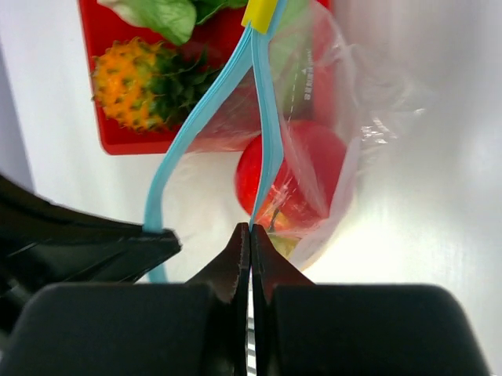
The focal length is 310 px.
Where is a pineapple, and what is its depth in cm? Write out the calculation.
Pixel: (149, 88)
Endpoints: (141, 132), (162, 43)
Size in the image = sqrt((162 - 141)^2 + (132 - 43)^2) = 91 px
Real size ≈ 9.6 cm
Depth = focal length * real size / size in the image = 310 * 9.6 / 91 = 32.7 cm
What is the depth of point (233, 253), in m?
0.105
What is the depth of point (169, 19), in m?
0.286
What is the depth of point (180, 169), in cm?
42.3
